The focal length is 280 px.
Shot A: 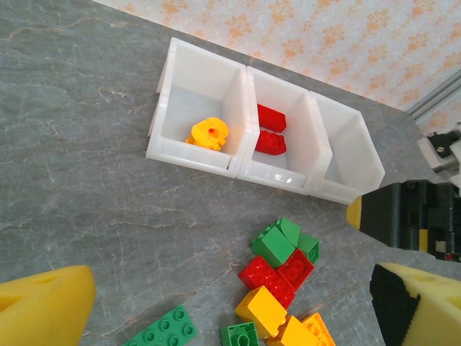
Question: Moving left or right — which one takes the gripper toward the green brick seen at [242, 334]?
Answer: right

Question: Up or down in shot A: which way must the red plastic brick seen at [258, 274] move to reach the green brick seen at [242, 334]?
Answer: down

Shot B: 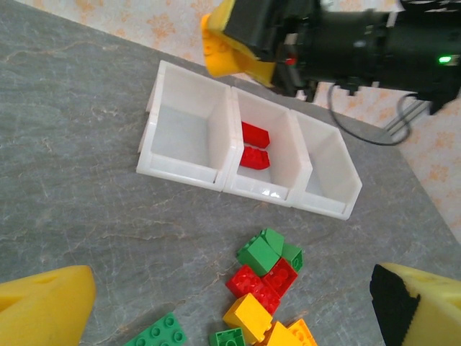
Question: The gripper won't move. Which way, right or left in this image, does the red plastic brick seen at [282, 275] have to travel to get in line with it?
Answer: left

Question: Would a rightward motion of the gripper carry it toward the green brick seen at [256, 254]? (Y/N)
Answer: Y

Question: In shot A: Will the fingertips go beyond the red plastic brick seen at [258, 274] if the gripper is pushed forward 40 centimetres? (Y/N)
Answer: Y

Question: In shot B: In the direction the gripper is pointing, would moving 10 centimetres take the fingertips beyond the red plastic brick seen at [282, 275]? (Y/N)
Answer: N

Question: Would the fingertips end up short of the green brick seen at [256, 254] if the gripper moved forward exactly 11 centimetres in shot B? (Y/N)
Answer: Y

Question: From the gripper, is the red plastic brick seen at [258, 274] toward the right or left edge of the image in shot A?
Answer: right

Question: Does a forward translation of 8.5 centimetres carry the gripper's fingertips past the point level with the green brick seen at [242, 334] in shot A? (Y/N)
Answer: N

